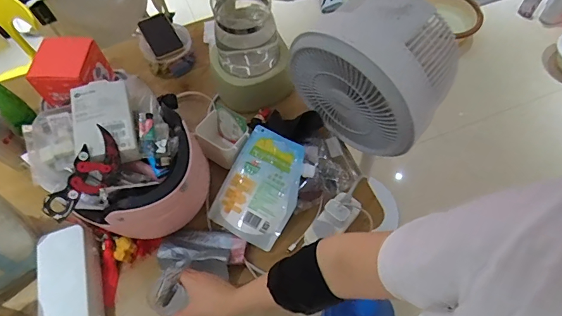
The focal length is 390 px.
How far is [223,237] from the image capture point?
71.6cm

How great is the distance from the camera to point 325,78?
681 mm

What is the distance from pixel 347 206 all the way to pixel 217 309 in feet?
0.90

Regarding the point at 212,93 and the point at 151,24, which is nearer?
the point at 151,24

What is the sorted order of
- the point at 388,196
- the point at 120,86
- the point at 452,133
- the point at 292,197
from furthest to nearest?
the point at 452,133
the point at 388,196
the point at 292,197
the point at 120,86

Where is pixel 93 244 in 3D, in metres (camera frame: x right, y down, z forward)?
(-0.338, 0.156, 0.706)

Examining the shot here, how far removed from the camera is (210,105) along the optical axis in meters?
0.89

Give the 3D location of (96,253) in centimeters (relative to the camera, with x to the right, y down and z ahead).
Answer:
(-33.2, 17.1, 70.1)

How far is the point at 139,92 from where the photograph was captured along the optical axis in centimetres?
68.9

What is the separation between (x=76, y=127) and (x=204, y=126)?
0.28m

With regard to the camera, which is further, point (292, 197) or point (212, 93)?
point (212, 93)

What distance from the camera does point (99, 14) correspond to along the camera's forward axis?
1.40 meters

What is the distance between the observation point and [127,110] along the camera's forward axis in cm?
63.5

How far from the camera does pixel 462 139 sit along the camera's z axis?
1.83 meters

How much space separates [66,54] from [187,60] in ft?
0.94

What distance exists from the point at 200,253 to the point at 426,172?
164.9 centimetres

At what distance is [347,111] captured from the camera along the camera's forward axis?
2.347 feet

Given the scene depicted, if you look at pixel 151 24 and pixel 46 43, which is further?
pixel 151 24

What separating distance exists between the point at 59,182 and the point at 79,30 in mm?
975

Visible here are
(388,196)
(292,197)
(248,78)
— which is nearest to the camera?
(292,197)

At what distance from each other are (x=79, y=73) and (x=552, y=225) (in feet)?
2.46

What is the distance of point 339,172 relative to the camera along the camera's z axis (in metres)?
0.79

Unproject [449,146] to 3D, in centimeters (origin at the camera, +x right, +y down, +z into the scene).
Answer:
(81.2, -5.7, 188.7)
